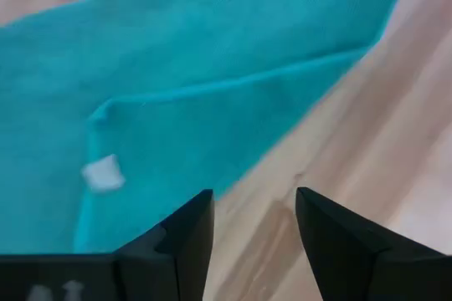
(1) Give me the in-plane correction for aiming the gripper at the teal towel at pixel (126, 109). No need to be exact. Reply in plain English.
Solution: 3 in to the left and 1 in up to line up with the teal towel.
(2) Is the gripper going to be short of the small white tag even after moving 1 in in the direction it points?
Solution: Yep.
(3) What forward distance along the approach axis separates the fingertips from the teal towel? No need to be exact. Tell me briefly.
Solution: 4 in more.
